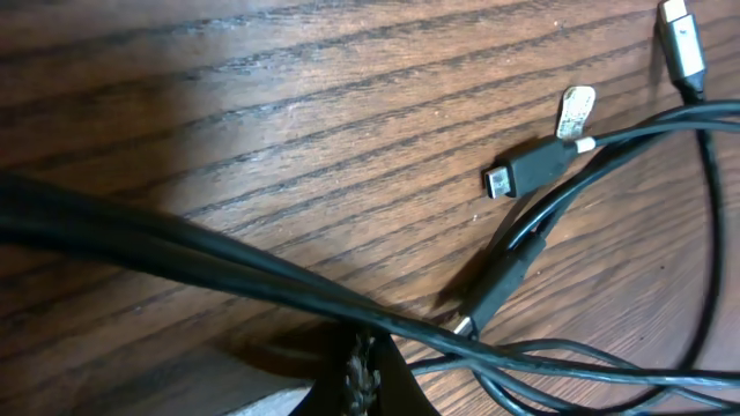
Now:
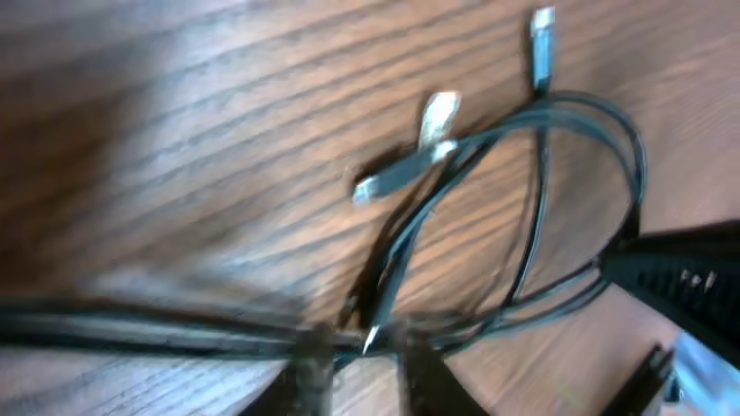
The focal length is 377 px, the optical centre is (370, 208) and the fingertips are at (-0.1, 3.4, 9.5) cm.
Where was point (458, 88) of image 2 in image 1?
[595, 86]
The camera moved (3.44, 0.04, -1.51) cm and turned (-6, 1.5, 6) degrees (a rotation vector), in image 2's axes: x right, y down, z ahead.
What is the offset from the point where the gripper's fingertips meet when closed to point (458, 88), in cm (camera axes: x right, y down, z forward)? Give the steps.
Same point in image 1: (595, 86)
Lens distortion: small
Corrected for the turn = (595, 86) rotated by (6, -1.5, -6) degrees = (575, 20)
Disparity in x = 575 - 458 = 117 px
Pixels from centre = 575 - 370 = 205 px
Depth = (focal length * move right - pixels from centre * move ahead) / disparity = (377 * 3.44 - 205 * (-1.51)) / 117 = (1296.88 - (-309.55)) / 117 = 1606.43 / 117 = 13.7 cm
Right of the camera = (x - centre x) * depth / focal length = (458 - 370) * 13.7 / 377 = 3.2 cm
Down from the camera = (y - centre y) * depth / focal length = (88 - 208) * 13.7 / 377 = -4.4 cm
Offset = (right, down, depth) - fingertips = (3.2, -4.4, 13.7) - (-0.1, 3.4, 9.5) = (3.3, -7.8, 4.2) cm
Between the fingers? no
